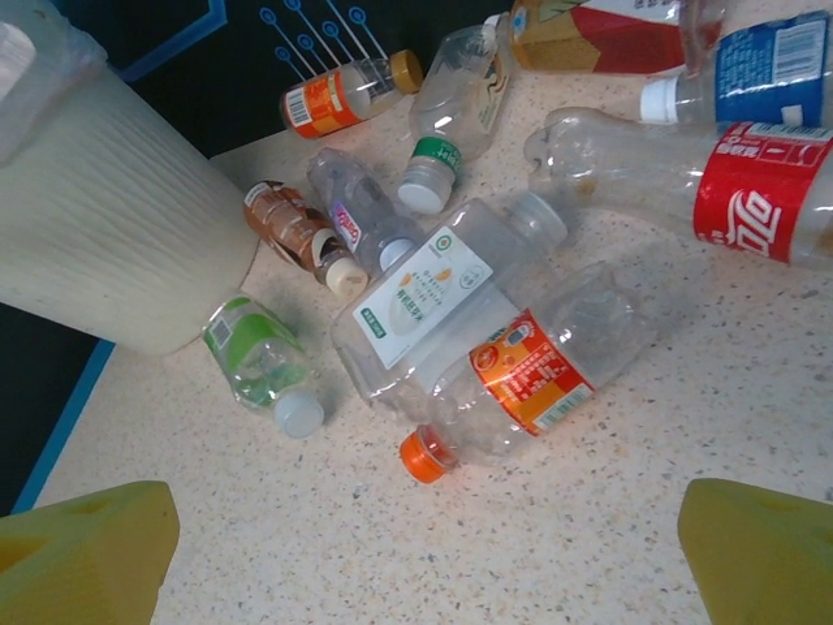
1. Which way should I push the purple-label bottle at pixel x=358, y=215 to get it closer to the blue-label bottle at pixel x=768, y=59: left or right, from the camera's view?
right
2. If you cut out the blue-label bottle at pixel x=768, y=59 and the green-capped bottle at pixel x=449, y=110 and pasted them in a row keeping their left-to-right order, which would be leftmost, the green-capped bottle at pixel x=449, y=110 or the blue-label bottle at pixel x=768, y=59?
the green-capped bottle
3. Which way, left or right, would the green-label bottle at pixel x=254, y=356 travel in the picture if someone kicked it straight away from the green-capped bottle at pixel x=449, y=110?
left
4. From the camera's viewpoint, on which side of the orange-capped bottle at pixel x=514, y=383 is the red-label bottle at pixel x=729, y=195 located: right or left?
right
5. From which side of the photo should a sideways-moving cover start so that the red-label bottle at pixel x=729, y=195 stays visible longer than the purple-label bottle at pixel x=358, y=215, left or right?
left
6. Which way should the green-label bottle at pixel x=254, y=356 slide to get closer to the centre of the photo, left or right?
right
